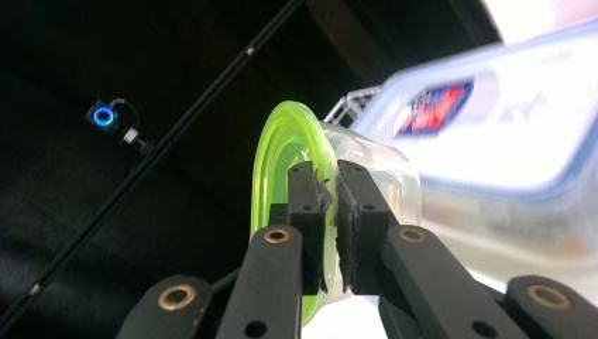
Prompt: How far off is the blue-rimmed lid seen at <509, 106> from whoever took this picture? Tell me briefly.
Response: Close to 6.6in.

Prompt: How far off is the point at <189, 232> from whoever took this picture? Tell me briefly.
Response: Close to 48.2in.

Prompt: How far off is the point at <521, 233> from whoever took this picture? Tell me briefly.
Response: Close to 6.1in.

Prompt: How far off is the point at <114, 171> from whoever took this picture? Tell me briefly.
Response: Close to 42.4in.

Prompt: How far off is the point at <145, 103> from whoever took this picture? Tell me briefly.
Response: Close to 43.3in.

